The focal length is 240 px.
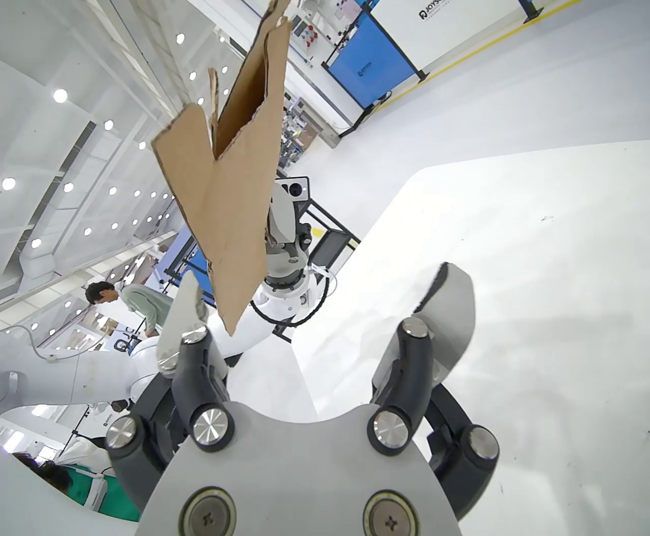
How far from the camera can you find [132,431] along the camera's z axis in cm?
7.1

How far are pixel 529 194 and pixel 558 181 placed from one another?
0.039m

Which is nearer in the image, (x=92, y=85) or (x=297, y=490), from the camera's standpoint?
(x=297, y=490)

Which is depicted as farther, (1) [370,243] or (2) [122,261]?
(2) [122,261]

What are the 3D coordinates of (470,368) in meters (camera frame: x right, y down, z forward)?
(0.199, 0.129, 0.297)

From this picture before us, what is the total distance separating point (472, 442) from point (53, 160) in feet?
16.450

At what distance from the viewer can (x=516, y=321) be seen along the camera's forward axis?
284 mm

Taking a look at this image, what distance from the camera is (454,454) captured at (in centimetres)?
6.9

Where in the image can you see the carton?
(234,194)

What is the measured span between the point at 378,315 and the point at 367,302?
5.4 centimetres

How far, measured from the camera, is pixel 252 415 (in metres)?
0.064

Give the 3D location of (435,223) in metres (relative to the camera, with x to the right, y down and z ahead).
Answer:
(0.255, -0.087, 0.497)

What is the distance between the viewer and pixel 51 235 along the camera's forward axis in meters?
3.854

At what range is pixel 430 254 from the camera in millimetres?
460

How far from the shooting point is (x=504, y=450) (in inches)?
8.90

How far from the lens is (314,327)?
646 millimetres

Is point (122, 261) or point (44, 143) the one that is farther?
point (122, 261)

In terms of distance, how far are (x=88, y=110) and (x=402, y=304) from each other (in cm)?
497.5
